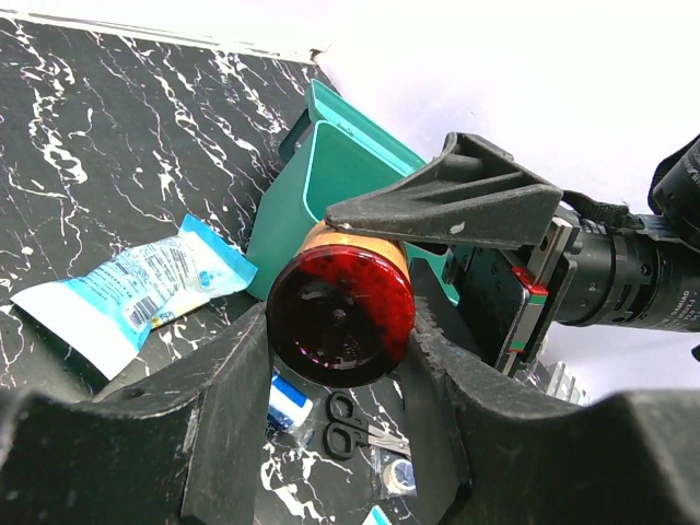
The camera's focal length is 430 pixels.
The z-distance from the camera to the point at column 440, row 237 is 0.150 m.
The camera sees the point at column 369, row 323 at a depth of 0.125 m.
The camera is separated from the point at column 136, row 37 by 0.518 m.
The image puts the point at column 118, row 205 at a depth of 0.379 m.
